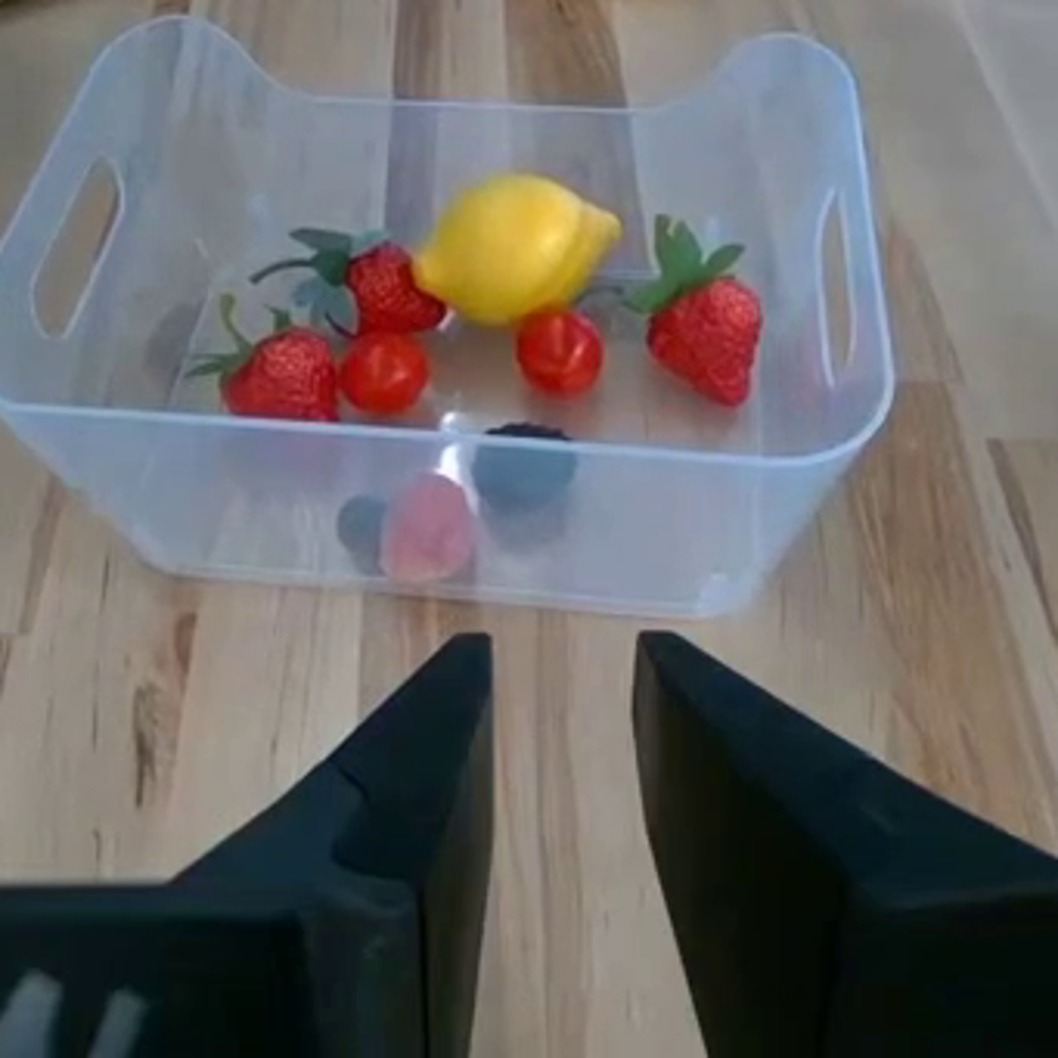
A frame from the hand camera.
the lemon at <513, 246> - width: 45 millimetres
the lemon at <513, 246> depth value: 276 millimetres
